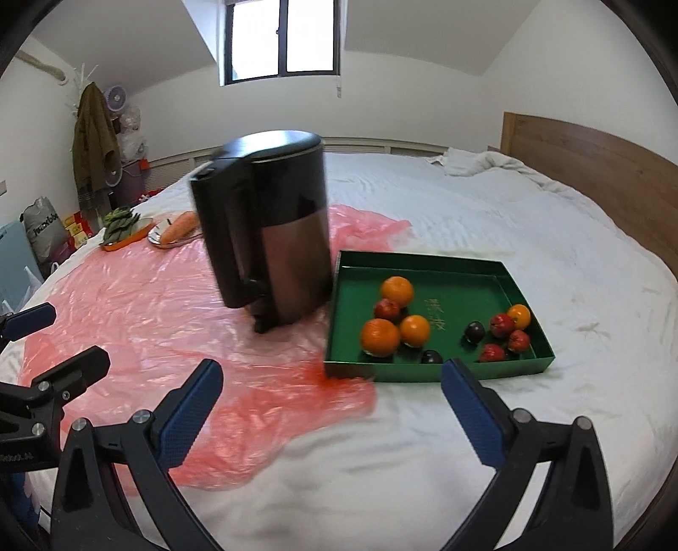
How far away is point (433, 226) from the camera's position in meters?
0.567

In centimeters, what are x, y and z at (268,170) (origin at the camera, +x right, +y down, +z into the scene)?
(-5.8, -10.5, 21.9)

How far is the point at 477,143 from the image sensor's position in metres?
1.675

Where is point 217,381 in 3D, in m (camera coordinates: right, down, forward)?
(-0.050, 0.042, 0.100)

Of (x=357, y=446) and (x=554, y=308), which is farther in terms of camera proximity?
(x=554, y=308)

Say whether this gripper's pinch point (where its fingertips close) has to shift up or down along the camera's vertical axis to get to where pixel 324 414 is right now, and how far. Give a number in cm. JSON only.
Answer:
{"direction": "down", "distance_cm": 7.9}

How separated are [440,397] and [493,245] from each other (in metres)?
0.407

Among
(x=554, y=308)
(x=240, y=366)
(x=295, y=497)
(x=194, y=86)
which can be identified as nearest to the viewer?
(x=295, y=497)

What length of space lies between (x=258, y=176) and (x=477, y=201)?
763 millimetres

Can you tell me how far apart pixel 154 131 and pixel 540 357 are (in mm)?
2667

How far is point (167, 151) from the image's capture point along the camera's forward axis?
1714 mm

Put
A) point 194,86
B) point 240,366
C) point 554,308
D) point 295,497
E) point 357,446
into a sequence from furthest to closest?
point 194,86, point 554,308, point 240,366, point 357,446, point 295,497

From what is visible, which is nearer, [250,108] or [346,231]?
[346,231]

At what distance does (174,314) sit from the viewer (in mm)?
326

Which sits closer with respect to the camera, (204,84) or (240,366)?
(240,366)

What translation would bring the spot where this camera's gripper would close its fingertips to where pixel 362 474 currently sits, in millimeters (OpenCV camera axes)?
(22, 112, 34)

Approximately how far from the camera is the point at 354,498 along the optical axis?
146 millimetres

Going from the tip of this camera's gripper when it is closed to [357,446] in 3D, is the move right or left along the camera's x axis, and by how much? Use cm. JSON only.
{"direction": "right", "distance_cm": 2.0}

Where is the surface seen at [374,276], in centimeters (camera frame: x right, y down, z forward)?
(6.8, -1.1, 41.4)

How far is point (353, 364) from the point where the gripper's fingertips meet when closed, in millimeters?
131

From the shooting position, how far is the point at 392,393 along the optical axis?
0.242 m

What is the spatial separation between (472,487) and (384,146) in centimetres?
207.8

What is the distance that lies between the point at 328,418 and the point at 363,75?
207.6cm

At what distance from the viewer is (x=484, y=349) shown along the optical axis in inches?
10.59

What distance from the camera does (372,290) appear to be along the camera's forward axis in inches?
15.24

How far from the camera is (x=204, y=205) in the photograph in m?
0.187

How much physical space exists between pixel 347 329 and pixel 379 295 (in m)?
0.083
